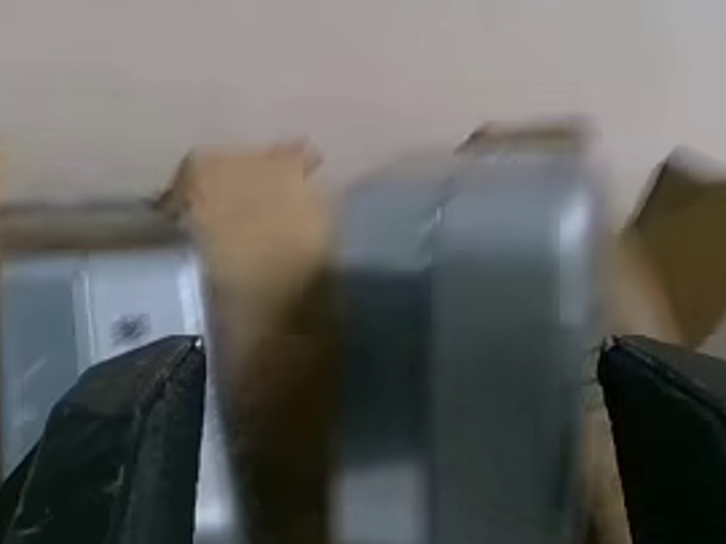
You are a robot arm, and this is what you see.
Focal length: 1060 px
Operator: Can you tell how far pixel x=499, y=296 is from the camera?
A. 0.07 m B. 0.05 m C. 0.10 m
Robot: C.
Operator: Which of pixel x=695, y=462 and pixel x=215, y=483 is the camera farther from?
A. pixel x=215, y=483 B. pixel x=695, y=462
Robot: A.
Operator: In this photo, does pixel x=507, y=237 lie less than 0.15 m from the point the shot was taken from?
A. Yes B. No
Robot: A.
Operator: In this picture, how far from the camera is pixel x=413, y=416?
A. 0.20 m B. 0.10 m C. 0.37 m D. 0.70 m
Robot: B.
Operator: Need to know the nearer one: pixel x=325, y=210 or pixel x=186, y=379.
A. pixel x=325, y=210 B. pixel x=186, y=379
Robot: B.
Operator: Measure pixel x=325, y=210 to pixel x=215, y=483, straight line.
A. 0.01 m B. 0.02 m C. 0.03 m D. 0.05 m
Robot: D.
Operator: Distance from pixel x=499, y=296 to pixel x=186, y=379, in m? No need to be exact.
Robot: 0.03 m
